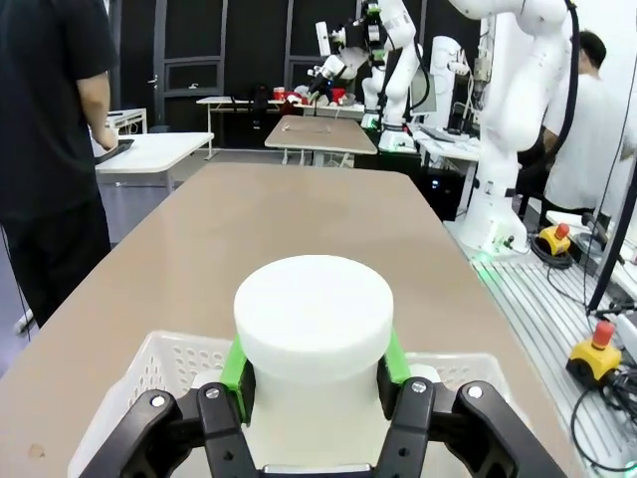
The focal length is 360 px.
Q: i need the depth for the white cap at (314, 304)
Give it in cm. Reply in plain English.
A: 11.1 cm, roughly.
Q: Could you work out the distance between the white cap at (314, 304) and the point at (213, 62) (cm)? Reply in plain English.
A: roughly 518.4 cm
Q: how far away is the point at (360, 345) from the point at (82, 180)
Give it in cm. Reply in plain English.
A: My estimate is 93.2 cm.
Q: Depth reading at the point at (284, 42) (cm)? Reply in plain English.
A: About 428.6 cm from the camera.
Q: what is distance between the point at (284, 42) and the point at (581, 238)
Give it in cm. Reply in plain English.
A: Estimated: 450.7 cm.
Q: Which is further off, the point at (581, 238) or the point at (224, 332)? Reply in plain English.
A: The more distant is the point at (581, 238).
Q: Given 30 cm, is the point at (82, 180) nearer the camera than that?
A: No
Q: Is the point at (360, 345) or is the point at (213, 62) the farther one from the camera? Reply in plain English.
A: That would be the point at (213, 62).
